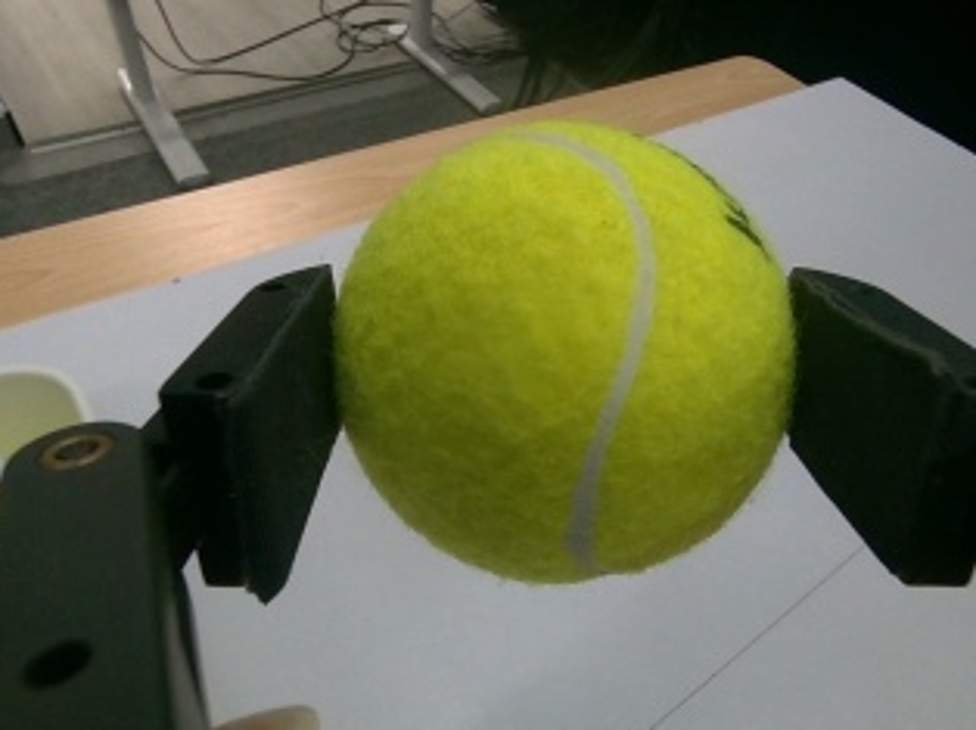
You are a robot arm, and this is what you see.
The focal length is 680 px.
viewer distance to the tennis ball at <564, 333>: 6.7 centimeters
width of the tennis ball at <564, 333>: 5.5 centimeters
